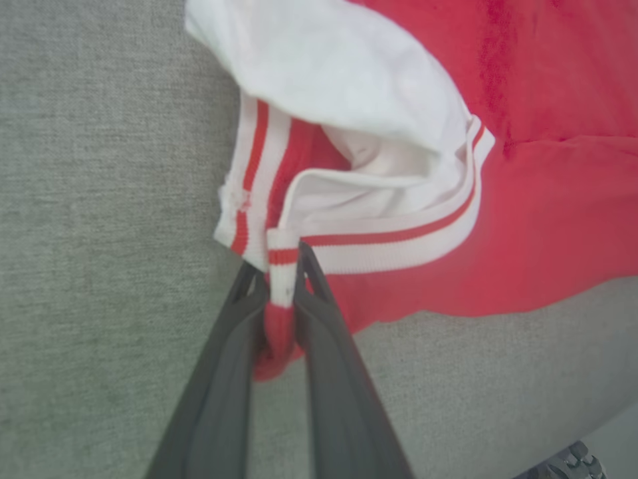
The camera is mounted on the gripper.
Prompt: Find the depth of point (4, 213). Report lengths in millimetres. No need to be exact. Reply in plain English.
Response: Looks like 95 mm.

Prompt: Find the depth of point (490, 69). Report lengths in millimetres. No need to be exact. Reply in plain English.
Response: Looks like 195 mm.

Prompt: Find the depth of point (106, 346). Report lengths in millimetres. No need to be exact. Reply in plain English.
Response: Looks like 105 mm.

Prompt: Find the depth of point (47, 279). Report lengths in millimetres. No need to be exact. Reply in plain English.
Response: Looks like 99 mm.

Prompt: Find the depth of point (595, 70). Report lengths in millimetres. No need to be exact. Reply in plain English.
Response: Looks like 245 mm.

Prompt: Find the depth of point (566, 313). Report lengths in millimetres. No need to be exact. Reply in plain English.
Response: Looks like 206 mm.

